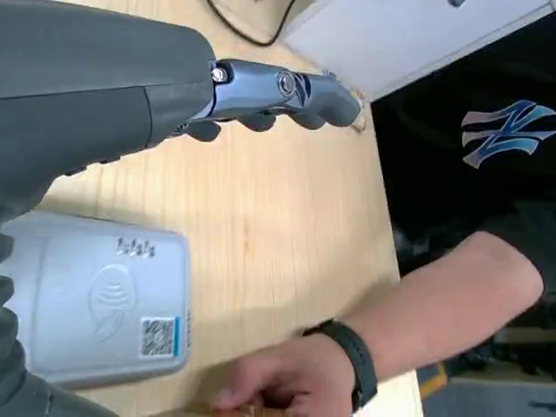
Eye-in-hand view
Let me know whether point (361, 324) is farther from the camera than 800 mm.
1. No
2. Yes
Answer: 1.
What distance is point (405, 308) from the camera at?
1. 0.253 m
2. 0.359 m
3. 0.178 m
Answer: 2.
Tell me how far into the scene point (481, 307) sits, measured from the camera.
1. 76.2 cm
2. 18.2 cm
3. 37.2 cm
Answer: 3.
